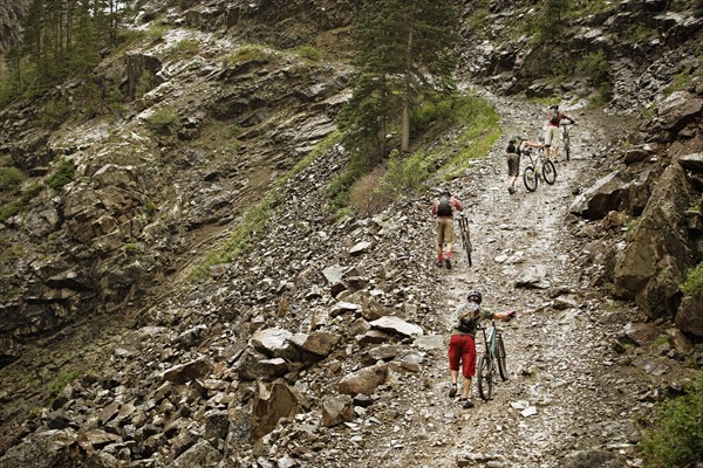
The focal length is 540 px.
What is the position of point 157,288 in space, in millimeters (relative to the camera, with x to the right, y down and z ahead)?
(-10807, 3036, 30109)

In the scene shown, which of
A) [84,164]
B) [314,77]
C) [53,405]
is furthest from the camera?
[314,77]

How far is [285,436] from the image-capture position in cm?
1059

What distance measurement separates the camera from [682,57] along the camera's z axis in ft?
82.8

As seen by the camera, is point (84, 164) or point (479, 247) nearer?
point (479, 247)

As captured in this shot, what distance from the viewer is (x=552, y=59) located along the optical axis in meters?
34.0

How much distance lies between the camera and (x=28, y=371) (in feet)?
95.2

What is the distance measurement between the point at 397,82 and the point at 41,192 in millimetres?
24384

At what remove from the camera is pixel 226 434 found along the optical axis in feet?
42.8

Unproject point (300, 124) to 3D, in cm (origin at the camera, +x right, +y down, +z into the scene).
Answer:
(-367, -788, 3888)

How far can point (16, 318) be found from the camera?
30.4 meters

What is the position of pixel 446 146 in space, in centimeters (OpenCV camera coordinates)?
(486, -444, 2748)

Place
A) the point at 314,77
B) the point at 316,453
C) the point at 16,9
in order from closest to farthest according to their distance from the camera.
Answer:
the point at 316,453, the point at 314,77, the point at 16,9

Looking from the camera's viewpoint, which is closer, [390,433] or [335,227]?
[390,433]

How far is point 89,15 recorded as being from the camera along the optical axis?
53312mm

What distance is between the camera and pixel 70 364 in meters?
28.0

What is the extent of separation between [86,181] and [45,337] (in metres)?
9.58

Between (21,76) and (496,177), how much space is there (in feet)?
171

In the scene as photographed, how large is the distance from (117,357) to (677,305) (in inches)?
923

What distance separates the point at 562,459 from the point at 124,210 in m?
30.2

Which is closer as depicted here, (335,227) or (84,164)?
(335,227)

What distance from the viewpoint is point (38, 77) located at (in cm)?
5103

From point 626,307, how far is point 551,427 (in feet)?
12.5
